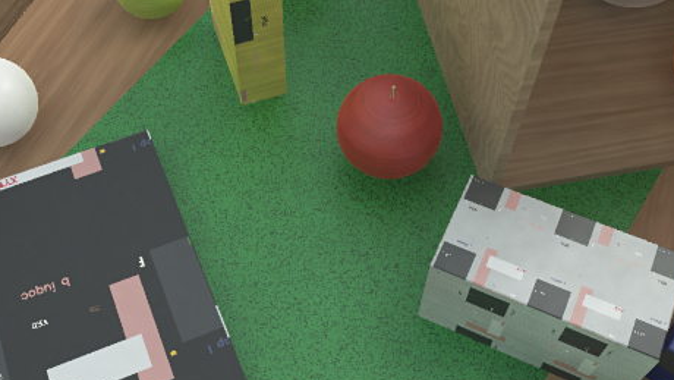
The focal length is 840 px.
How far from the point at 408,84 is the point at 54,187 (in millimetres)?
258

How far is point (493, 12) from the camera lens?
0.528 meters

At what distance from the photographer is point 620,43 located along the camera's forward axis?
26.57 inches

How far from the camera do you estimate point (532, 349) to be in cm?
52.4

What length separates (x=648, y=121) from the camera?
0.635 metres

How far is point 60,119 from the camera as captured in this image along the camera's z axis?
638mm

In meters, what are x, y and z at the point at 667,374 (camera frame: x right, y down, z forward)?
(0.197, 0.111, 0.522)

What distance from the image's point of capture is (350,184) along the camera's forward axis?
61.1 centimetres

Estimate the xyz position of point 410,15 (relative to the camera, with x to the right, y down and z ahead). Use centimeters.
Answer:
(6.0, -14.4, 69.8)

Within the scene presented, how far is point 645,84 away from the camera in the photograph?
2.144 feet

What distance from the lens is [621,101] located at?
2.114 feet

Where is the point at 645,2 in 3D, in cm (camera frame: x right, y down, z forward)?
(23.6, -14.4, 66.4)

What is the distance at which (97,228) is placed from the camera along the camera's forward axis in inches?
22.26
